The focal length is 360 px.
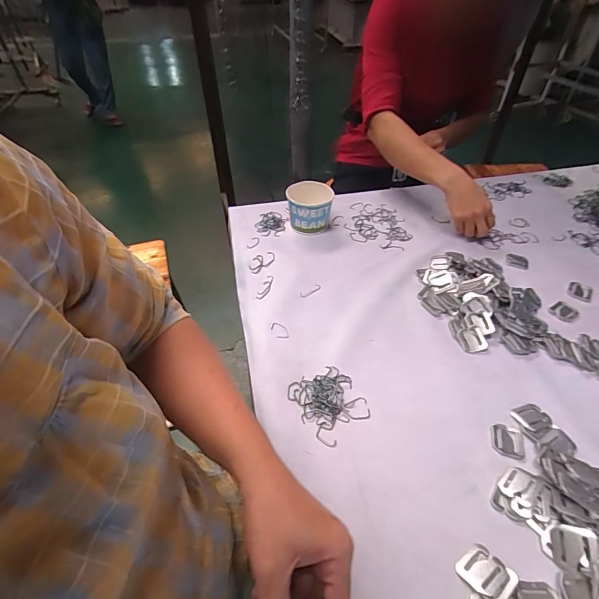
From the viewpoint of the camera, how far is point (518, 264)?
674mm

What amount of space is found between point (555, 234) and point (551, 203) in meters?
0.130

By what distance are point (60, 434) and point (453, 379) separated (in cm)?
46.7

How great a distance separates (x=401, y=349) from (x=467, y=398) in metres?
0.110

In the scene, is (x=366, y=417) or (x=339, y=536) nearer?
(x=339, y=536)

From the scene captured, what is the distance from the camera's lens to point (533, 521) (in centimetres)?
37.2

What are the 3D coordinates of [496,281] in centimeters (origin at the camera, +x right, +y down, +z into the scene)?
(30.9, -2.8, 56.4)

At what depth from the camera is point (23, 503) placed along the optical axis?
0.170 meters

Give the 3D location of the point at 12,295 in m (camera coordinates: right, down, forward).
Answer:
(-0.135, -0.002, 0.170)

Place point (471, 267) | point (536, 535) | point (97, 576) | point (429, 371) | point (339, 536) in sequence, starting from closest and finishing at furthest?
point (97, 576) < point (339, 536) < point (536, 535) < point (429, 371) < point (471, 267)

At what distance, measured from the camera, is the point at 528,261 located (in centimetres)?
67.5

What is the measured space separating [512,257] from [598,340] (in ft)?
0.680

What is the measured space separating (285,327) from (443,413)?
0.254m

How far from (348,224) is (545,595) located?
2.083ft

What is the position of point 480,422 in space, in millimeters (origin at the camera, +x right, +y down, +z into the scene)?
(231, 158, 457)

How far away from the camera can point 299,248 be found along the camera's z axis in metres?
0.719

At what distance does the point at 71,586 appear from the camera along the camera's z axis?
0.550ft

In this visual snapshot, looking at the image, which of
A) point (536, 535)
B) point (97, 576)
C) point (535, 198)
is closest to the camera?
point (97, 576)

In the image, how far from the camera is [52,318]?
0.184 metres

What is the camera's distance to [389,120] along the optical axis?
0.724 metres

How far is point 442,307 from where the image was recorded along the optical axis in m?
0.587

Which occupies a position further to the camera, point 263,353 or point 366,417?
point 263,353

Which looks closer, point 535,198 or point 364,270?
point 364,270
